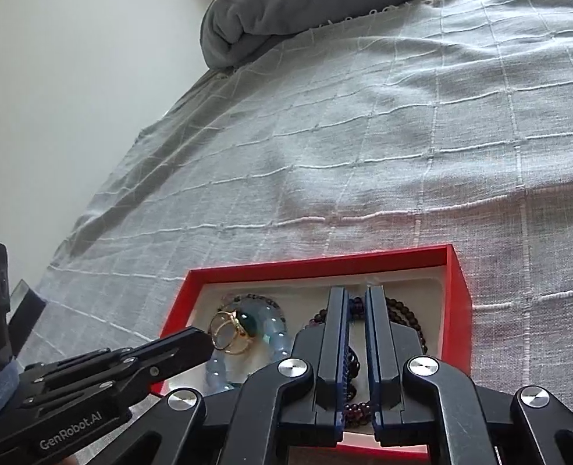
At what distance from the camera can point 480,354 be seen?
157 millimetres

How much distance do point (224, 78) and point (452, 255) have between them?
821mm

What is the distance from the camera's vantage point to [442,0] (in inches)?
19.46

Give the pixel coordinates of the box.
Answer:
[463,308]

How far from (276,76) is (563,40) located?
0.483m

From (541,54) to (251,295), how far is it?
338mm

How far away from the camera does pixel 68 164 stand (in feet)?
3.973

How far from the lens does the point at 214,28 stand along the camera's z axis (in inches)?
27.64

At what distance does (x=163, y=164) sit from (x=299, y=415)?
57.6cm

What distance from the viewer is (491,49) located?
12.44 inches

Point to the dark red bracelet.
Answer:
(402, 308)

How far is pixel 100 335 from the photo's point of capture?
1.265ft

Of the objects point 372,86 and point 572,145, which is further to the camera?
point 372,86

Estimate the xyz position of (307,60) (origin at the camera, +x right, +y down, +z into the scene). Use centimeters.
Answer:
(2.8, -30.9, 59.7)

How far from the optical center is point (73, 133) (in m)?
1.218

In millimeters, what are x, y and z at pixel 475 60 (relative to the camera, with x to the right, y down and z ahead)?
(196, -185, 313)

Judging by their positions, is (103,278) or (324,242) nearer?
(324,242)

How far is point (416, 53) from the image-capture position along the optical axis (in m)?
0.390

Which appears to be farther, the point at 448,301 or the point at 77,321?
the point at 77,321
